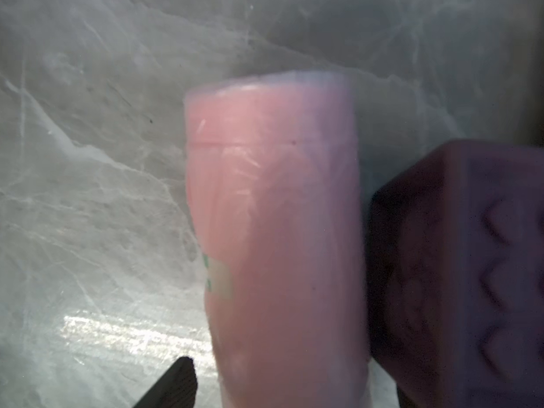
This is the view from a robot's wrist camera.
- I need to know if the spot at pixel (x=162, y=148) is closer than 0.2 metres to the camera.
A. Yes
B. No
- A
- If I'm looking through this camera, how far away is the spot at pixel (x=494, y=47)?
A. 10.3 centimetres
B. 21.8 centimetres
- A
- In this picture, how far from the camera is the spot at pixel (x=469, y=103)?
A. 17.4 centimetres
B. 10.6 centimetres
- B
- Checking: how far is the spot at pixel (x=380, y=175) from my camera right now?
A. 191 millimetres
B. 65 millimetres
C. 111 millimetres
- C
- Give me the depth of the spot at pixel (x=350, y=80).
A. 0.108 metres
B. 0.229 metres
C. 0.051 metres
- A
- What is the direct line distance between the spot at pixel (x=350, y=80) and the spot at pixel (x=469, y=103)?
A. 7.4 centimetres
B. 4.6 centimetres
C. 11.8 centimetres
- B
